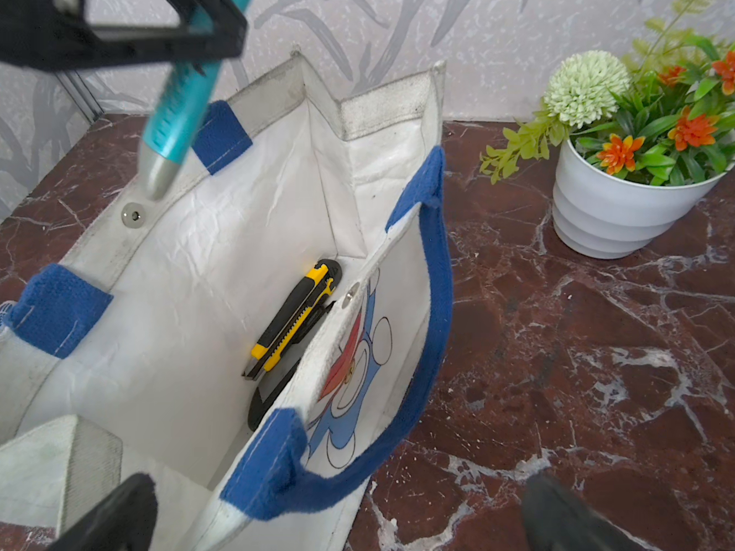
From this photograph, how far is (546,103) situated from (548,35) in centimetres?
21.0

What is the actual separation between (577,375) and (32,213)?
821 mm

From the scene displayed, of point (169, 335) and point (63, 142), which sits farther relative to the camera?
point (63, 142)

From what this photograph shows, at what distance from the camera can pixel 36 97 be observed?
67.9 centimetres

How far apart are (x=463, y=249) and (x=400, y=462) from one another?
23.7cm

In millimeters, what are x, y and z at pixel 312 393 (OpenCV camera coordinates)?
(-23, 44, 148)

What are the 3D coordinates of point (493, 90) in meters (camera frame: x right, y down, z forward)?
(0.187, -0.261, 0.585)

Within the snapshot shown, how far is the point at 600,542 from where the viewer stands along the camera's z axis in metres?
0.073

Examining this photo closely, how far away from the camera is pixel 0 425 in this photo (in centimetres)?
15.8

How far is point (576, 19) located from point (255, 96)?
457 mm

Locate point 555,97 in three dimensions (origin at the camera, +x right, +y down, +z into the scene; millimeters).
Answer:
(170, -152, 358)

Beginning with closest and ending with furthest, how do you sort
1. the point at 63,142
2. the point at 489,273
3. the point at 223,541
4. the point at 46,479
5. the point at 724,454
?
1. the point at 223,541
2. the point at 46,479
3. the point at 724,454
4. the point at 489,273
5. the point at 63,142

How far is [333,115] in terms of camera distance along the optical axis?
0.250m

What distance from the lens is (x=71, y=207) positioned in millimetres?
584

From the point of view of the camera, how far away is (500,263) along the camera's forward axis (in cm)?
44.2

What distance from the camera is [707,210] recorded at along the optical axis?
45.3 cm

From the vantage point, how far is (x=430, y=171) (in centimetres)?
19.9

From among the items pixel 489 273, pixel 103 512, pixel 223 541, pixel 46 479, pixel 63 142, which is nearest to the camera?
pixel 103 512

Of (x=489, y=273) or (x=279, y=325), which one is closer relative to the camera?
(x=279, y=325)

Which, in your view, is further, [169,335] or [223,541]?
[169,335]

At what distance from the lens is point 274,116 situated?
0.899 feet

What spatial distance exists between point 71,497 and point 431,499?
0.271 meters

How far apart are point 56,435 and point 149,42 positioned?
14.9 cm
